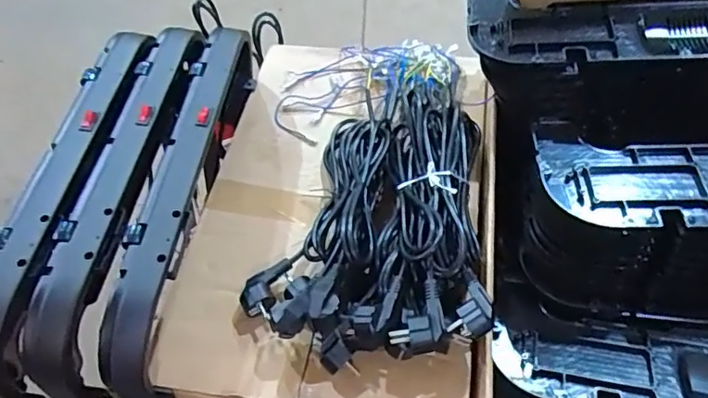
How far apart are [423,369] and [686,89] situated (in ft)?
1.485

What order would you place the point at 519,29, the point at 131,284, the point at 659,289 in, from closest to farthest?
the point at 131,284 < the point at 659,289 < the point at 519,29

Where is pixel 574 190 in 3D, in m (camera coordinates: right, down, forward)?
(0.252, -0.010, 0.632)

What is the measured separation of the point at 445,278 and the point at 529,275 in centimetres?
17.7

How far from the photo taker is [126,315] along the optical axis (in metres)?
0.524

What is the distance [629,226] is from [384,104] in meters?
0.367

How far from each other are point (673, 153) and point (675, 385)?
0.258m

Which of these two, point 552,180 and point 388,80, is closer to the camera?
point 552,180

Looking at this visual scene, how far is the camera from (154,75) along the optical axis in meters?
0.686

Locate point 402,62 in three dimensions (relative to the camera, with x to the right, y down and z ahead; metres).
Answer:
(0.072, -0.202, 0.822)

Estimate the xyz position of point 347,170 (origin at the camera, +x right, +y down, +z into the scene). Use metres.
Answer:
(-0.008, -0.037, 0.727)

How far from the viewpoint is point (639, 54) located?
63.5 centimetres

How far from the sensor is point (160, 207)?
0.562 m

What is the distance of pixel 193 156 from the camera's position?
611 millimetres

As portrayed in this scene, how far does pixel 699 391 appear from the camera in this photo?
567 mm

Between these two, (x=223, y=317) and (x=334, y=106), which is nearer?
(x=223, y=317)

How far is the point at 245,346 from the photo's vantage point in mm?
607

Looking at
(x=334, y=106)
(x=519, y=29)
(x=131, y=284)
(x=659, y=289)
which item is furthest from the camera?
(x=334, y=106)

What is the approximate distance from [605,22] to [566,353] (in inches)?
15.77

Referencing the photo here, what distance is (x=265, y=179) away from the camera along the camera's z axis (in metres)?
0.744

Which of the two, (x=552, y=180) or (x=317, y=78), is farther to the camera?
(x=317, y=78)

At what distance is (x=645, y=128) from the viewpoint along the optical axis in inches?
27.72

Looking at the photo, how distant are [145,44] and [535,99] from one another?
50.0cm
